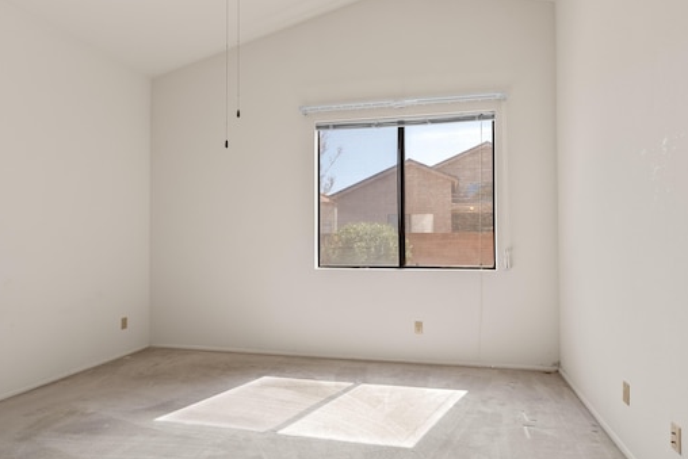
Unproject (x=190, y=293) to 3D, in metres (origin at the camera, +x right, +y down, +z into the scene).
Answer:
(-1.50, 0.63, 4.53)

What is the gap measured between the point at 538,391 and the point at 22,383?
365 cm

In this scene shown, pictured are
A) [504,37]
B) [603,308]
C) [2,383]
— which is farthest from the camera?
[504,37]

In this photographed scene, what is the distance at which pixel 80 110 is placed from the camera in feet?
12.7

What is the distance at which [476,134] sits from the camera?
3.95 metres

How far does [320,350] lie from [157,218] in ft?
6.90

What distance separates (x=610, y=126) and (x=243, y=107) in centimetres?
319

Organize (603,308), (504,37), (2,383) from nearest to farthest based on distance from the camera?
(603,308) → (2,383) → (504,37)

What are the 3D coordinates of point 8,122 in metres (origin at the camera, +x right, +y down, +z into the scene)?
(-2.29, -0.73, 3.25)

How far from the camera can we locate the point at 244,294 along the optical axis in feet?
14.4

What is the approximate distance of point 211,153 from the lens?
453 cm

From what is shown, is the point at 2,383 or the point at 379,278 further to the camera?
the point at 379,278

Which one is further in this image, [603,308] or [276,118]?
[276,118]

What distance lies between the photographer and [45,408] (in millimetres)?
2948

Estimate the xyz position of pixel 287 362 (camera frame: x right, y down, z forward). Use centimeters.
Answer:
(-49, 117, 400)

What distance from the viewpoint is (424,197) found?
4.06m

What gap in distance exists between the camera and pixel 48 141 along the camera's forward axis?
3.56 meters

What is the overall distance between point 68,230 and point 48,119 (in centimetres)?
86

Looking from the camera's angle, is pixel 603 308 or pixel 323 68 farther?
pixel 323 68

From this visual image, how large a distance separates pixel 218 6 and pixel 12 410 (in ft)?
10.7

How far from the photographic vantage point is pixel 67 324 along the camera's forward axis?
3703mm

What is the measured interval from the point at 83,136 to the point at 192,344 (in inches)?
83.2

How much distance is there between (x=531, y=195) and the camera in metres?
3.75
